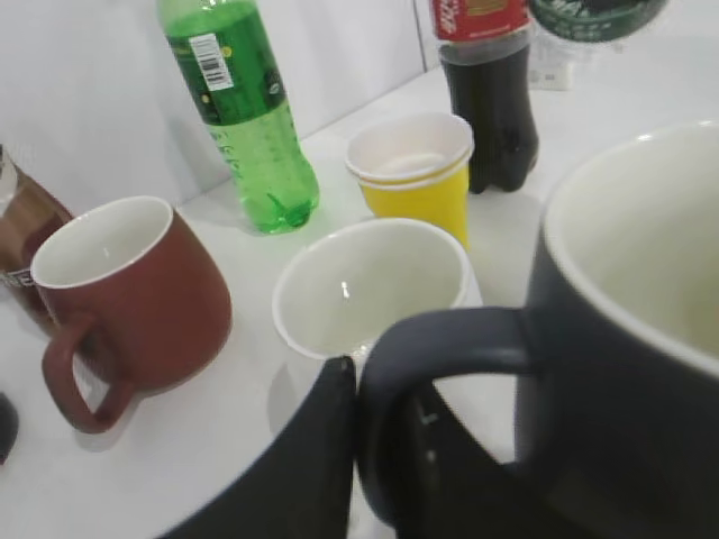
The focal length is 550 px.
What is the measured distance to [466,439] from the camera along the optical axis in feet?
0.278

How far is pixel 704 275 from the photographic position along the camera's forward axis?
0.117 metres

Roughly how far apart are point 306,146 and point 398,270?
300mm

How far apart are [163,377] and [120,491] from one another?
0.192ft

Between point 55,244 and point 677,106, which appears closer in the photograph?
point 55,244

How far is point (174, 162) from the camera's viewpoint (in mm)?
469

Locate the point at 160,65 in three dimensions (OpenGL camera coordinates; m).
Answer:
(-0.155, 0.144, -0.434)

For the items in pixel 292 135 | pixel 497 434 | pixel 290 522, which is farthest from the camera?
pixel 292 135

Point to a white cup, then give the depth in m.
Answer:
(371, 288), 0.258 m

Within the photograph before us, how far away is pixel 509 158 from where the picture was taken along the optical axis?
0.371m

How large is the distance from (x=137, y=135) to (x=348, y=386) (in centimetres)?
40.2

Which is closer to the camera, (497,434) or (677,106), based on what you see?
(497,434)

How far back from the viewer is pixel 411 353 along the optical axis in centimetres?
9.3

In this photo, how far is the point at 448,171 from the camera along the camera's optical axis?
0.939 feet

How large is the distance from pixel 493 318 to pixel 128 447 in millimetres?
258

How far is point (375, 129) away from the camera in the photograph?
327 millimetres

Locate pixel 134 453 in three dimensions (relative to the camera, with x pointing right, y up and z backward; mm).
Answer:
(-116, -104, -286)

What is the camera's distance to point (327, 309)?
0.245 m

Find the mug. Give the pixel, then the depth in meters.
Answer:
(628, 338), 0.068 meters
